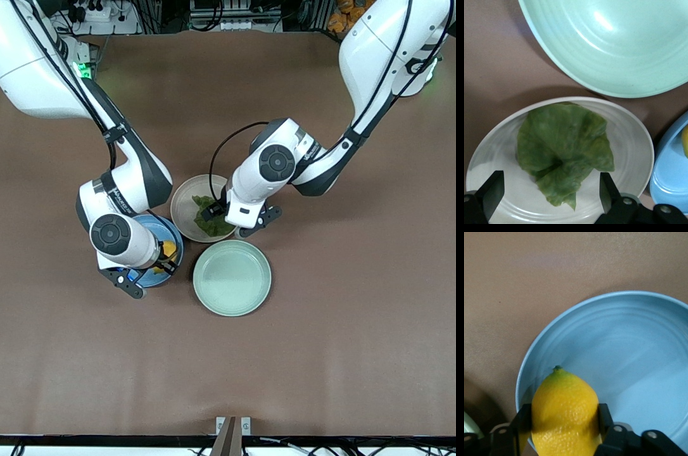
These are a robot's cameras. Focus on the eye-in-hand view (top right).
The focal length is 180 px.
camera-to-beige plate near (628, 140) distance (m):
0.207
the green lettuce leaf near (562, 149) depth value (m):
0.165
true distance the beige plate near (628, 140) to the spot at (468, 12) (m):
0.190
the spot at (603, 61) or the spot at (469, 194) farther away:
spot at (603, 61)
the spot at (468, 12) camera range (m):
0.127
